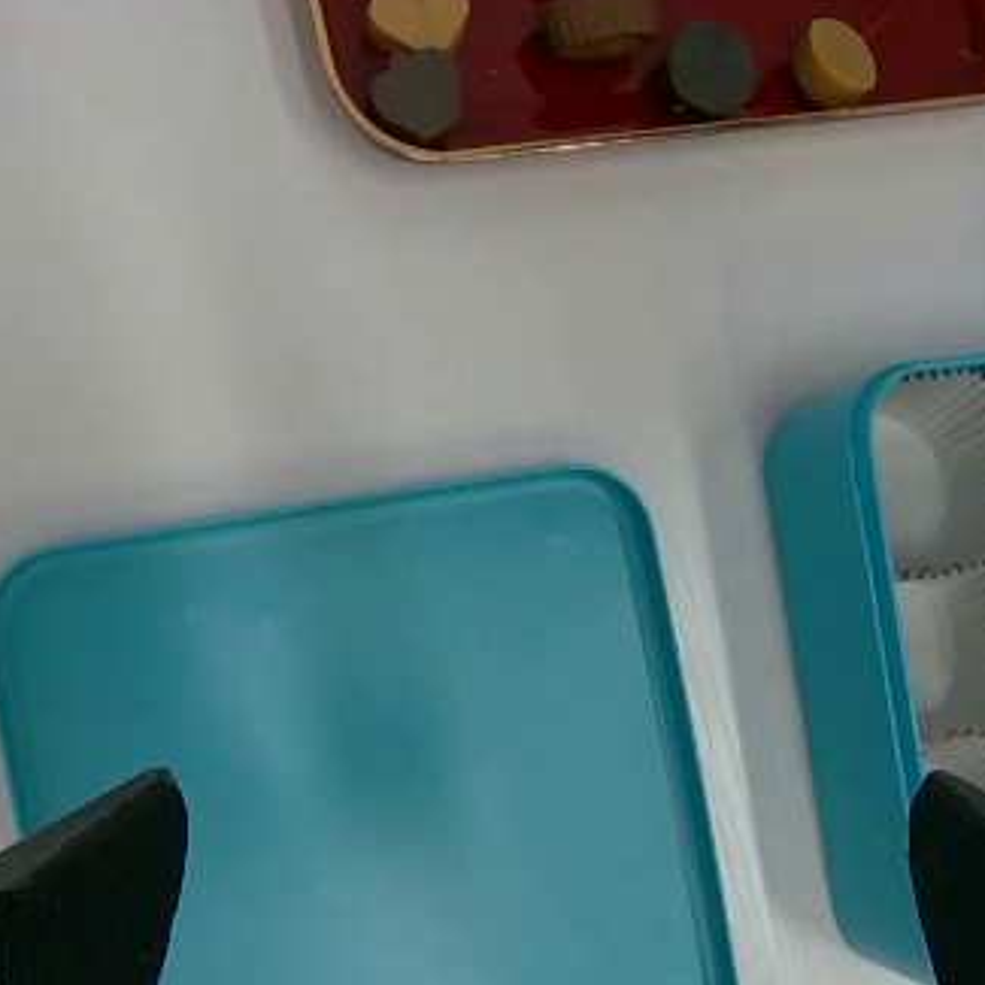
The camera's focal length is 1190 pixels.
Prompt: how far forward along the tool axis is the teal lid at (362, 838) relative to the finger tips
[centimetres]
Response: 9.5 cm

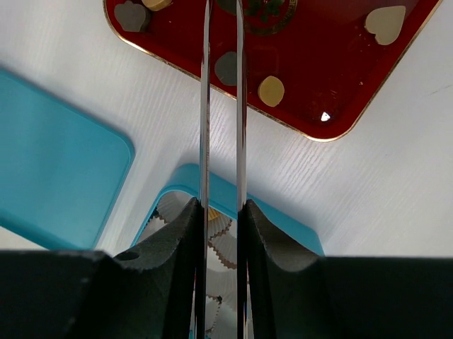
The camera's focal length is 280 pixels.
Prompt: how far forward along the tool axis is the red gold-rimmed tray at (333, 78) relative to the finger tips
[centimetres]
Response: 14.0 cm

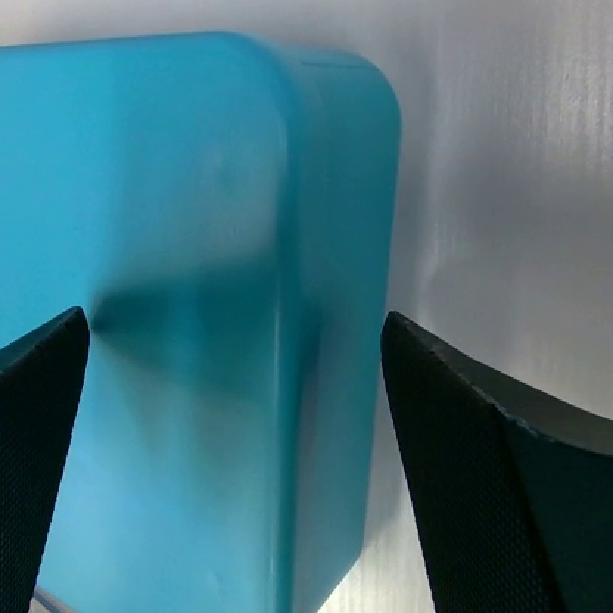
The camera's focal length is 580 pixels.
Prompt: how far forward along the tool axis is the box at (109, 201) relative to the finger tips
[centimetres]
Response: 1.9 cm

